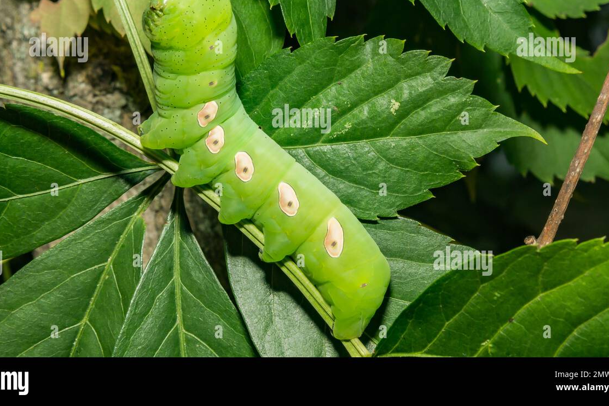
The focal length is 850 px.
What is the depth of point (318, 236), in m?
0.166
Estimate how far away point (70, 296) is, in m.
0.172
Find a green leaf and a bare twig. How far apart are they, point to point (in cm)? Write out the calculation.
Green leaf: at (376, 119), depth ≈ 16.9 cm
Bare twig: at (600, 108), depth ≈ 15.3 cm
Difference across the image ≈ 3.9 cm
Depth difference = 16.9 − 15.3 = 1.6 cm
Distance = √(difference across the image² + depth difference²) = √(3.9² + 1.6²) = 4.2 cm
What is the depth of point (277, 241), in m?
0.164
